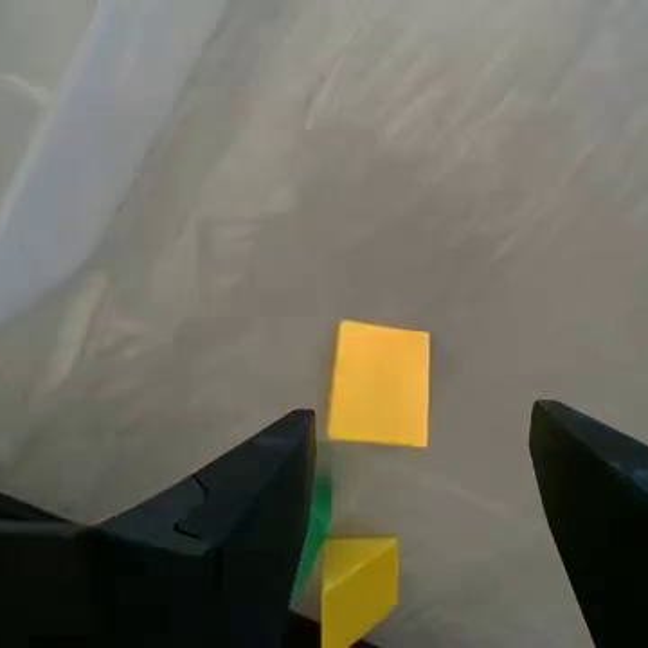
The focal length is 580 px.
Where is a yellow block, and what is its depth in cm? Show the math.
Pixel: (378, 395)
Opposite edges: (377, 441), (386, 328)
Apparent size = √((386 - 377)² + (441 - 328)²) = 113 px
Real size ≈ 3.6 cm
Distance = focal length × real size / apparent size = 580 × 3.6 / 113 = 18.5 cm
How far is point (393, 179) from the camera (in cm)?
18.1
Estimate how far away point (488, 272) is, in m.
0.191
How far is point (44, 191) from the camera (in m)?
0.176
